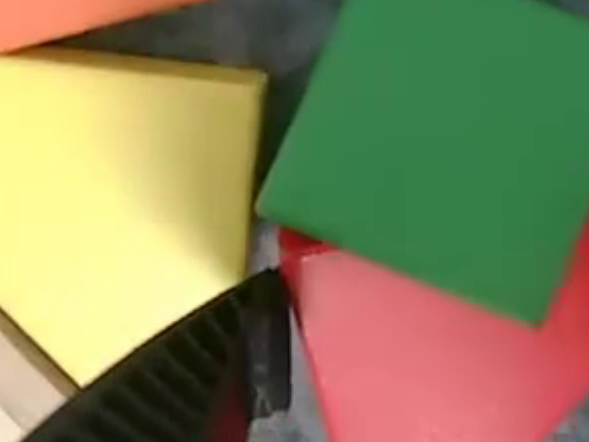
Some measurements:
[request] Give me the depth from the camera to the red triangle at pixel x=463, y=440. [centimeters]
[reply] about 13.6 centimeters
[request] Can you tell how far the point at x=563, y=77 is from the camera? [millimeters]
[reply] about 107 millimeters
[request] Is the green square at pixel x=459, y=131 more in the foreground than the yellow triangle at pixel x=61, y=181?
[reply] yes
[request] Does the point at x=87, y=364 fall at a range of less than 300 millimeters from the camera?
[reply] yes
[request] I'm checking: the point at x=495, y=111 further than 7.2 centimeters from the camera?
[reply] yes
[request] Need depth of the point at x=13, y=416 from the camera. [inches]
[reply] about 5.8 inches
